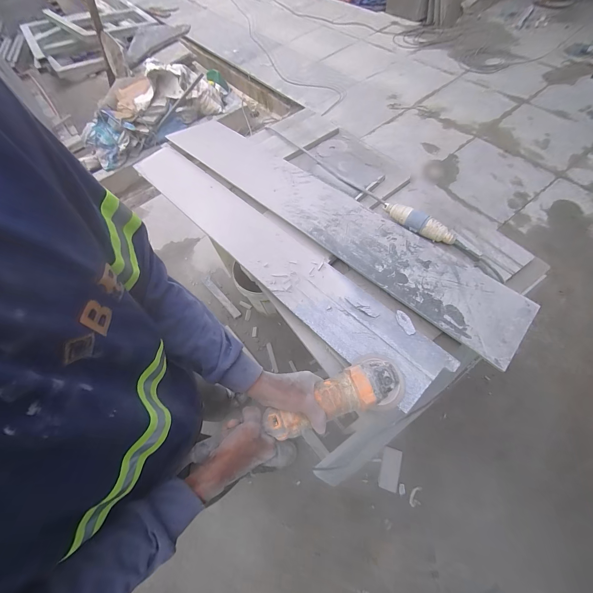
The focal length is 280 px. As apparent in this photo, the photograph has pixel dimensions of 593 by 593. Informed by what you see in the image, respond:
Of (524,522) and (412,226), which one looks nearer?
(412,226)

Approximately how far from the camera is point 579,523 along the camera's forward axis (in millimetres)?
966

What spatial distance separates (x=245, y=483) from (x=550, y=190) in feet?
8.208

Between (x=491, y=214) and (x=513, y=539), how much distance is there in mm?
1646

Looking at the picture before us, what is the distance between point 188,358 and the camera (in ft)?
1.309

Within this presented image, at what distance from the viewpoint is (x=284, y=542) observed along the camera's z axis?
1.056 metres

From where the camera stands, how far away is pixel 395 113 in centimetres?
236.5

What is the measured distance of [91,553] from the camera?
28.4 cm

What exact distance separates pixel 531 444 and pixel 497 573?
0.475 metres

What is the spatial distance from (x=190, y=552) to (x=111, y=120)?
2765 millimetres

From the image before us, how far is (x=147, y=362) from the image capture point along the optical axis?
325mm

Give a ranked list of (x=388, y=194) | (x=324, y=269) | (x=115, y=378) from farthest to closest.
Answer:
(x=388, y=194), (x=324, y=269), (x=115, y=378)

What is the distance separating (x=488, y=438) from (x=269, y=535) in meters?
0.970

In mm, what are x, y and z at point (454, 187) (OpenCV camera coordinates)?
(1092, -757, 1927)

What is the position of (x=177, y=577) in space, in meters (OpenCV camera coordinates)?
(-0.433, 1.025, 1.012)

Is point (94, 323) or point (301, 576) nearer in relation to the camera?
point (94, 323)

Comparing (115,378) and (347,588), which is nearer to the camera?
(115,378)

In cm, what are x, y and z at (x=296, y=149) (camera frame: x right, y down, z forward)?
(-0.1, -49.6, 94.1)

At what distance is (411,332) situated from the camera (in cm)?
59.0

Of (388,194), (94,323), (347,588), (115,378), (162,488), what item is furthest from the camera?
(347,588)

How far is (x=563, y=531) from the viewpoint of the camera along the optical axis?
0.969 meters

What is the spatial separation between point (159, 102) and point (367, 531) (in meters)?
3.029

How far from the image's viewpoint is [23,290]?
18.1cm
